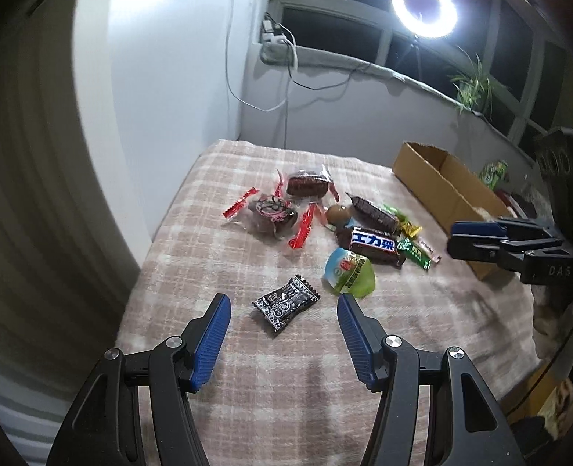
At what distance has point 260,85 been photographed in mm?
614

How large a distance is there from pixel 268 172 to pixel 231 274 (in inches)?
6.74

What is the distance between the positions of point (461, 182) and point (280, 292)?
17.75 inches

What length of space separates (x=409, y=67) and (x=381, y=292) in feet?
2.80

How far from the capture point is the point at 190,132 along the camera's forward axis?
28.0 cm

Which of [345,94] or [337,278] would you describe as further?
[345,94]

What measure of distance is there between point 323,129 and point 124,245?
2.398 ft

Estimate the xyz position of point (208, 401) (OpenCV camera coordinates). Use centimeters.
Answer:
(-5.2, 11.1, 11.2)

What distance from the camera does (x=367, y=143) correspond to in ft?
2.47

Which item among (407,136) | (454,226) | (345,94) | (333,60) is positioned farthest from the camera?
(407,136)

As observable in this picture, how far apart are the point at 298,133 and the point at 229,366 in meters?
0.75

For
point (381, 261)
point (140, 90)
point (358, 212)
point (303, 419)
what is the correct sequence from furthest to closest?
1. point (358, 212)
2. point (381, 261)
3. point (140, 90)
4. point (303, 419)

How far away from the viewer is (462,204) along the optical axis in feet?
0.78

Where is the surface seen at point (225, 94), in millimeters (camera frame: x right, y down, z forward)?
(-133, -306, 417)

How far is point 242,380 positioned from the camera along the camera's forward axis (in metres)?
0.13

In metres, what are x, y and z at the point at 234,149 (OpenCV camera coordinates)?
(-0.082, -0.134, 0.336)

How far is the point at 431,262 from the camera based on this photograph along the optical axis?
0.759ft

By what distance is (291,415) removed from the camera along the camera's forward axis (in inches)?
4.46

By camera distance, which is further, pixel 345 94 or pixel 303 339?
pixel 345 94

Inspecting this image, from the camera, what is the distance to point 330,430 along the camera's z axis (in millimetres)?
107

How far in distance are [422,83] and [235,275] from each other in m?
0.88

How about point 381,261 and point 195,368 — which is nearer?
point 195,368

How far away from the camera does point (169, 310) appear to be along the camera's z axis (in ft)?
0.51
